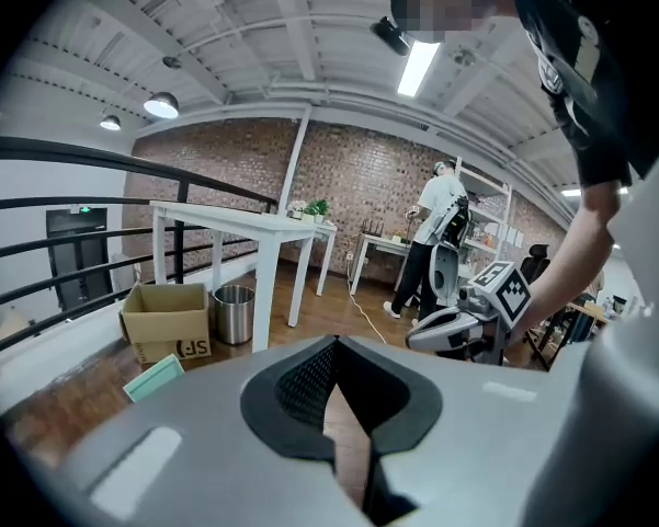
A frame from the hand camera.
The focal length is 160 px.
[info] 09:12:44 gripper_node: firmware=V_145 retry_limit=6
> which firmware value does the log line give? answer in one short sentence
the log line gives the firmware as V_145.
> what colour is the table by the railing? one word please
white
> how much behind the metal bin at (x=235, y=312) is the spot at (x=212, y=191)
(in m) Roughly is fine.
The front-to-back separation from the metal bin at (x=235, y=312) back to the spot at (x=212, y=191) is 1.6 m.
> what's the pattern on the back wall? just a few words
rows of bricks
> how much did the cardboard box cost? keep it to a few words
can't tell from the photo
